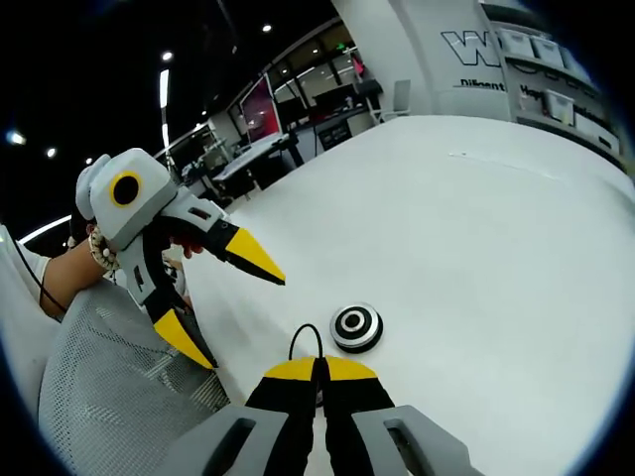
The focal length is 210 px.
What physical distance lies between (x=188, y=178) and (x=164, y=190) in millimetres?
3447

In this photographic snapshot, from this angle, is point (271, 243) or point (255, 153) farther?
point (255, 153)

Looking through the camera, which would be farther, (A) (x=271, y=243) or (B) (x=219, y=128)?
(B) (x=219, y=128)

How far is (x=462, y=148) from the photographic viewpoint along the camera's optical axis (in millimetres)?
384

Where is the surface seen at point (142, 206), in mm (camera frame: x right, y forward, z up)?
(-141, 119, 37)

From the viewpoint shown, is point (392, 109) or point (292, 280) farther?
point (392, 109)

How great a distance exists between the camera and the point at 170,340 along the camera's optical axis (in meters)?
0.102

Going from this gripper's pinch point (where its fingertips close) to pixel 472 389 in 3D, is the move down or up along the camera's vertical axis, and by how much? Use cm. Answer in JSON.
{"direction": "down", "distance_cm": 3.8}

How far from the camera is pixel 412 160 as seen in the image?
0.408m

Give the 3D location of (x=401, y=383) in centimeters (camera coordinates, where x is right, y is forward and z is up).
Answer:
(6.1, 12.8, -9.9)

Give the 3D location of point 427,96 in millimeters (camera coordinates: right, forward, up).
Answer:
(991, 1347, 1448)

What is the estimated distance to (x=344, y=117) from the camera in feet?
6.037

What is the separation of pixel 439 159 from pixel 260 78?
1.993 ft

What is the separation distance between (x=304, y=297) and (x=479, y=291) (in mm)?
185

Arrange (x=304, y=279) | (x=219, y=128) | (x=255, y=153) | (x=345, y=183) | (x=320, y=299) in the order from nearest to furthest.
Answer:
(x=320, y=299), (x=304, y=279), (x=345, y=183), (x=255, y=153), (x=219, y=128)

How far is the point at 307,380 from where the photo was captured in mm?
76

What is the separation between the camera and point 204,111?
3.369 m

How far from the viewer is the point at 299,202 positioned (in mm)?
431

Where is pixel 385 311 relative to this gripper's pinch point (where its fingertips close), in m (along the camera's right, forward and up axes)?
(0.056, 0.056, 0.007)

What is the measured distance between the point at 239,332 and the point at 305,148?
1.918 m

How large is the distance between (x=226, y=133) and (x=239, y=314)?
16.740 ft

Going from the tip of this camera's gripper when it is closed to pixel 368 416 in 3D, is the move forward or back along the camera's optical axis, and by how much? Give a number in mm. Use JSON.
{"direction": "back", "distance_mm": 76}

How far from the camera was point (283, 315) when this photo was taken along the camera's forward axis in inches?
8.73

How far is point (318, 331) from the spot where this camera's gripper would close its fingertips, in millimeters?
67

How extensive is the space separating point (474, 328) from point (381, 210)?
21.6cm

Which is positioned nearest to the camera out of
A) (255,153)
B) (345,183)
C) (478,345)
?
(478,345)

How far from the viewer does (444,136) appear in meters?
0.484
